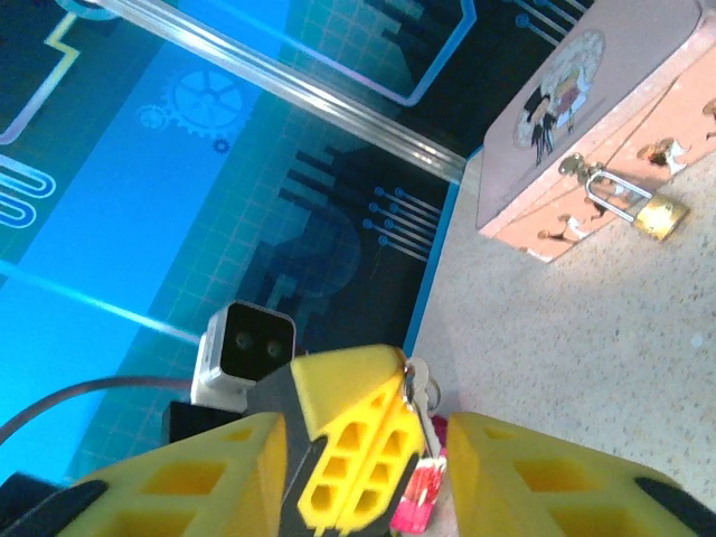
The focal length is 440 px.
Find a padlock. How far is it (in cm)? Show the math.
Location: (657, 218)
Endpoints: (559, 166), (677, 225)
Apparent size = √((677 − 559)² + (225 − 166)²) = 132 px
Actual size ≈ 9.6 cm
Distance = focal length × actual size / apparent size = 440 × 9.6 / 132 = 32.0 cm
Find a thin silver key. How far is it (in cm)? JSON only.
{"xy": [418, 379], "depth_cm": 14.7}
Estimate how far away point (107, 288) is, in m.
0.661
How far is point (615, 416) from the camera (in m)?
0.310
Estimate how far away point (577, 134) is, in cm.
34.6
